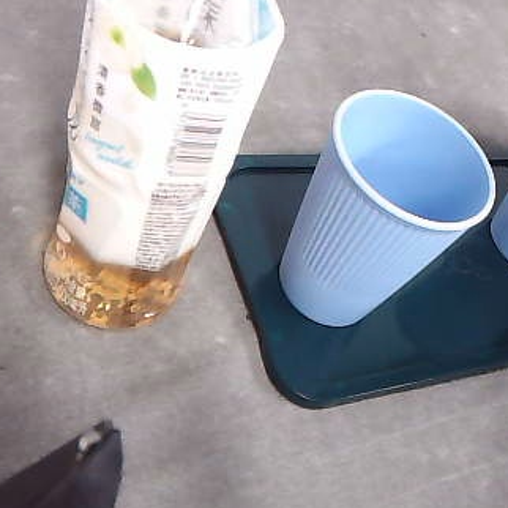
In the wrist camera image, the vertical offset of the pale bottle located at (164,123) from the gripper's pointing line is 3.1 centimeters up.
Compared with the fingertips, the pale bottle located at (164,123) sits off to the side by 6.1 centimeters left.
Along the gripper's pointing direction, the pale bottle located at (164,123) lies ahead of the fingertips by 14.1 centimeters.
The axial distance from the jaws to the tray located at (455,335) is 29.0 centimeters.
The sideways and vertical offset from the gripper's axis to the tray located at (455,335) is 6.9 centimeters right and 12.2 centimeters down.
